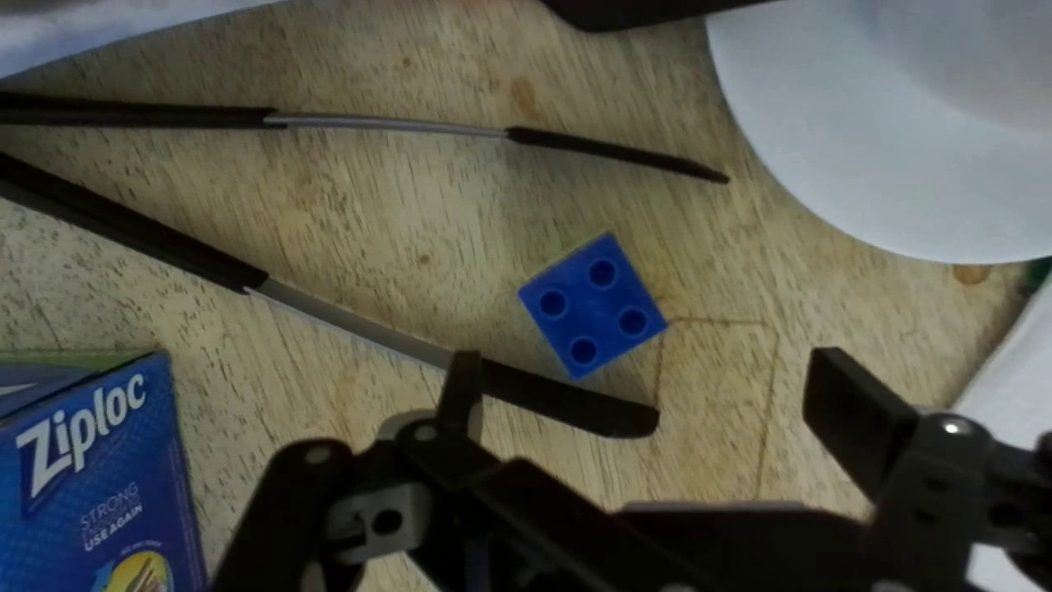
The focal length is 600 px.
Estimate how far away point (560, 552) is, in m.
0.08
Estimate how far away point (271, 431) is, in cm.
23.1
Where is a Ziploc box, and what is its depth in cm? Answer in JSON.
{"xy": [96, 508], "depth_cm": 18.7}
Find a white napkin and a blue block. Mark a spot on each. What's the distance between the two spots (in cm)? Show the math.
White napkin: pixel (53, 30), depth ≈ 17.5 cm
Blue block: pixel (586, 298), depth ≈ 16.8 cm
Difference across the image ≈ 17.2 cm
Depth difference = 17.5 − 16.8 = 0.7 cm
Straight-line distance = √(difference across the image² + depth difference²) = √(17.2² + 0.7²) = 17.2 cm
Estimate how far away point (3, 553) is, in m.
0.16
